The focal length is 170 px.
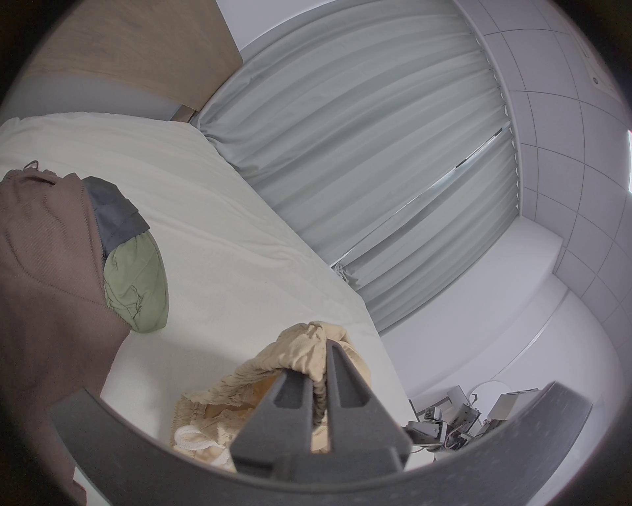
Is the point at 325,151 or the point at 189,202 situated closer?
the point at 189,202

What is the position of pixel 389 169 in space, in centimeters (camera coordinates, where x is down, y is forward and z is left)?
(-58.3, 106.5, -51.0)

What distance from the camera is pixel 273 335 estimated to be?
0.37m

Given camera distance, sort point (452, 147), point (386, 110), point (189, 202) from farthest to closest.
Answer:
point (452, 147)
point (386, 110)
point (189, 202)

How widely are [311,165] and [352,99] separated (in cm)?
49.4

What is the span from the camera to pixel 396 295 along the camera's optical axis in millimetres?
1698

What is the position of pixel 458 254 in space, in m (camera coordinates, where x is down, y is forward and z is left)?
(0.012, 1.559, -1.586)

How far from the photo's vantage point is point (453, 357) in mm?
1488

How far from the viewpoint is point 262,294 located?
1.458ft

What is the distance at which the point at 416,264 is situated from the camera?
1.56m

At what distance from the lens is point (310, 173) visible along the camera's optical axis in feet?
3.38

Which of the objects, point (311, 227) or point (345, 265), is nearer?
point (311, 227)

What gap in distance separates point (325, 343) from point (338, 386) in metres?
0.03

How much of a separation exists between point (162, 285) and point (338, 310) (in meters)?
0.80

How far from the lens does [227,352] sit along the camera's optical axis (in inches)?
9.81

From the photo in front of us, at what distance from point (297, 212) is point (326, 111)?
675 millimetres

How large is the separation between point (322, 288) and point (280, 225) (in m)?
0.45

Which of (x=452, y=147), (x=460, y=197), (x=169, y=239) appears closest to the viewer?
(x=169, y=239)

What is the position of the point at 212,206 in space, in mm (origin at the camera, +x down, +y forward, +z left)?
(-149, 483, 331)

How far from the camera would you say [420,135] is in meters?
0.95

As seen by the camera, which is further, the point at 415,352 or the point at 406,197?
the point at 415,352

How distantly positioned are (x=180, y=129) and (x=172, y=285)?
0.81 meters

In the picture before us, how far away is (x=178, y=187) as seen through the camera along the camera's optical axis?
0.38 metres
